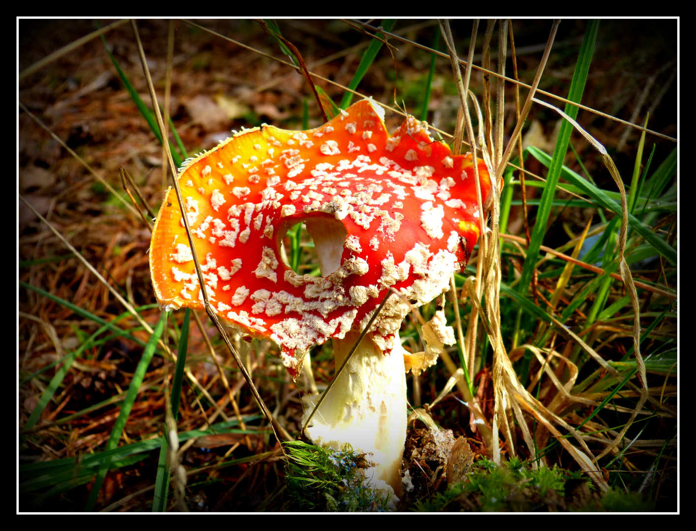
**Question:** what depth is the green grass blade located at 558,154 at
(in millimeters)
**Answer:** Close to 206 millimeters.

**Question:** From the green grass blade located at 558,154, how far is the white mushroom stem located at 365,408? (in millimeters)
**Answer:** It's about 120 millimeters.

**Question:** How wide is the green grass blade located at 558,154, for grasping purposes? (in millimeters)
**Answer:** That'd be about 4 millimeters.

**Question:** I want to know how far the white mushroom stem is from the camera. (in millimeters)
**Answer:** I'd say 188 millimeters.

